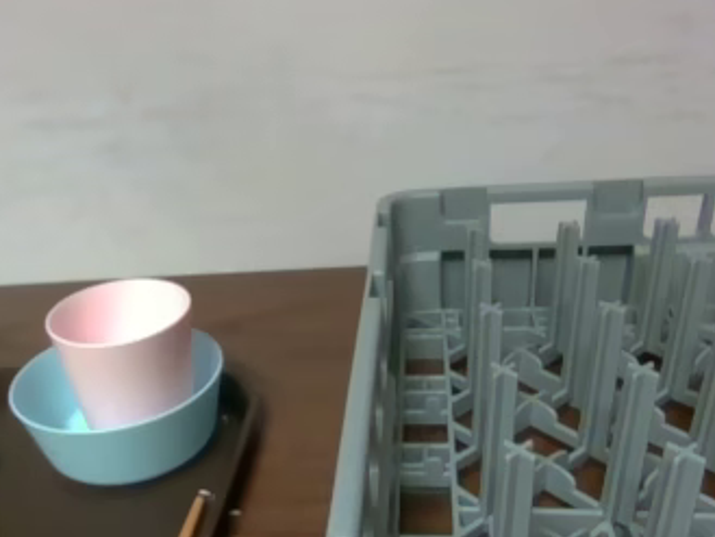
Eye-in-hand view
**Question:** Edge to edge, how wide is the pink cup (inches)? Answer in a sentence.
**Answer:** The pink cup has a width of 2.6 inches.

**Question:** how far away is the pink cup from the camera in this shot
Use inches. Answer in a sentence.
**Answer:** The pink cup lies at roughly 13.4 inches from the camera.

